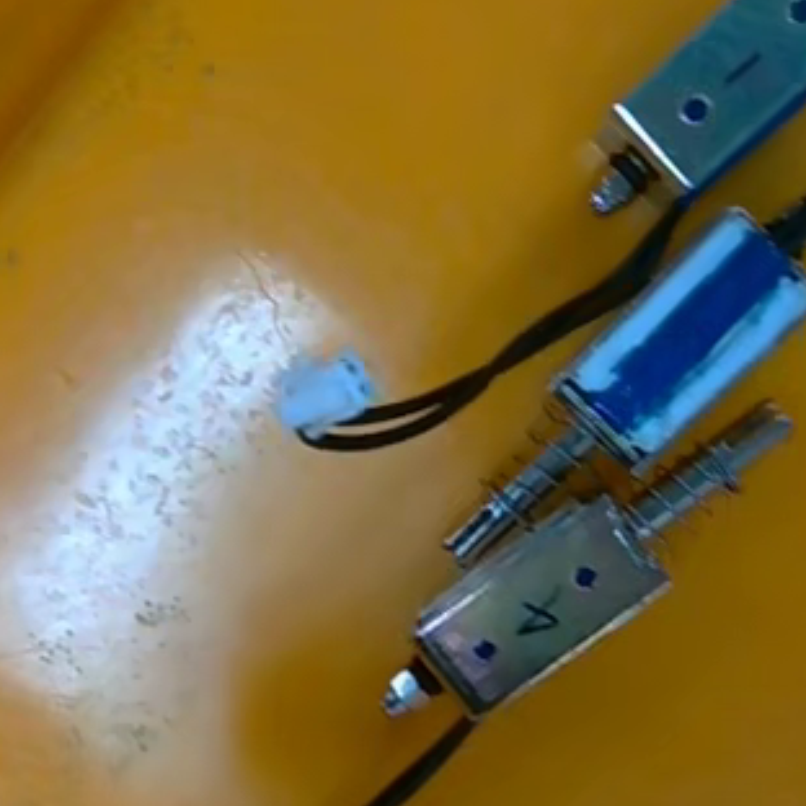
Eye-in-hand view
Give me the range from the camera to the white connector. Round it.
Roughly 14 cm
